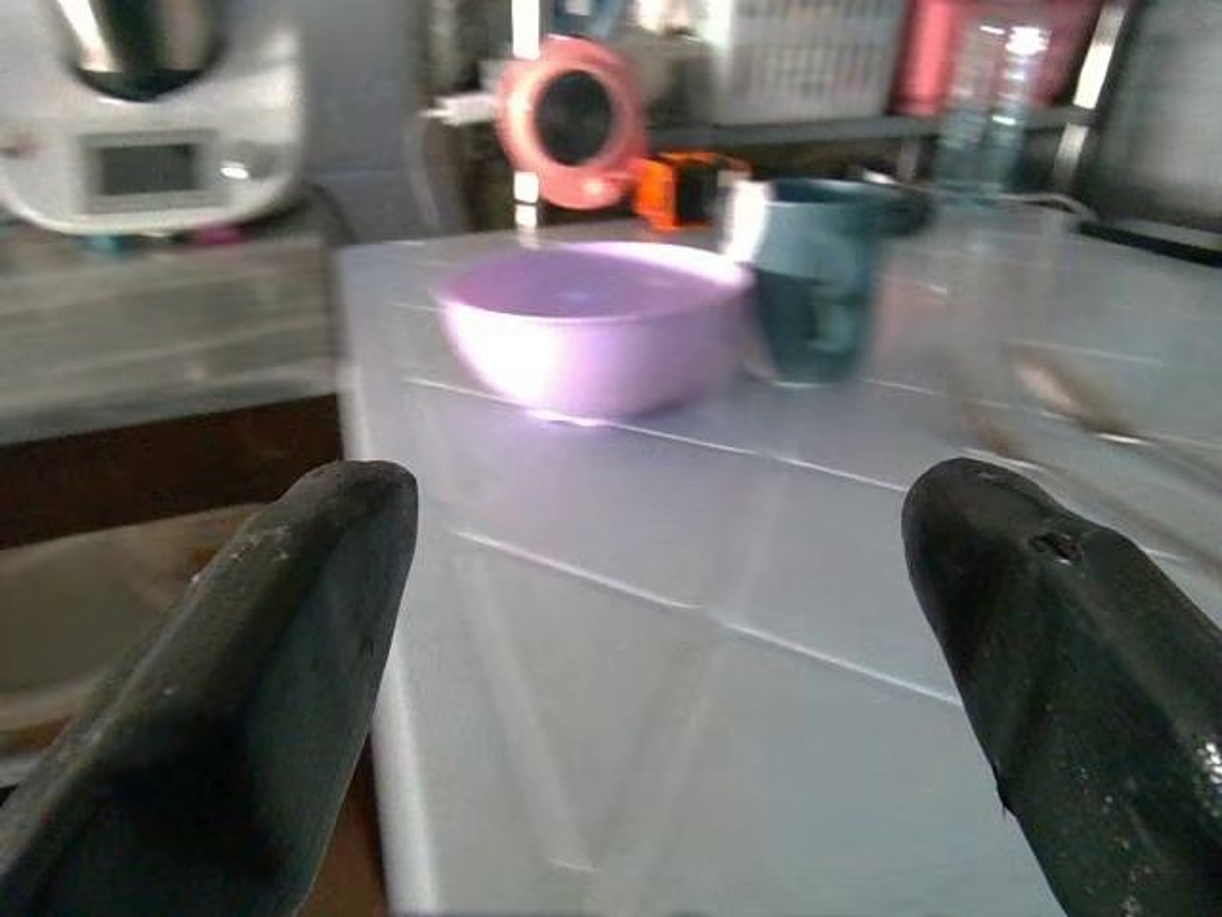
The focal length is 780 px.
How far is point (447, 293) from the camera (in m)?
0.362
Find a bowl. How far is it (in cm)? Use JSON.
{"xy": [592, 323], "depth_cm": 31.6}
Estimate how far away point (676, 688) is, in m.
0.224
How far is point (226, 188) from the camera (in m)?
0.739
